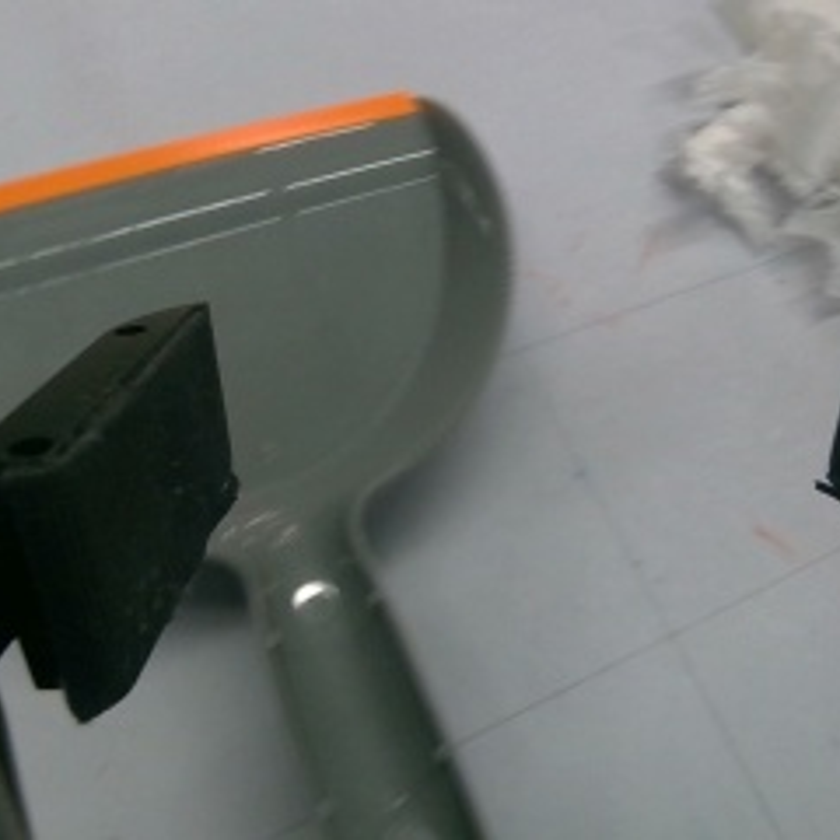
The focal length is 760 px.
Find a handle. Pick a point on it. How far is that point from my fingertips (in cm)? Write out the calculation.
Where the fingertips would meet: at (520, 387), depth: about 10.8 cm
Handle: at (365, 726), depth: about 17.6 cm
Ahead = object depth - fingertip depth = 17.6 - 10.8 = 6.8 cm
Right of the fingertips: about -3.3 cm
Down from the fingertips: about 7.6 cm
Straight-line distance = sqrt(ahead^2 + right^2 + down^2) = sqrt(6.8^2 + (-3.3)^2 + 7.6^2) = 10.7 cm
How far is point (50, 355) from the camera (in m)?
0.21
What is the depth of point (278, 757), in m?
0.17
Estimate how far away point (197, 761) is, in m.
0.17
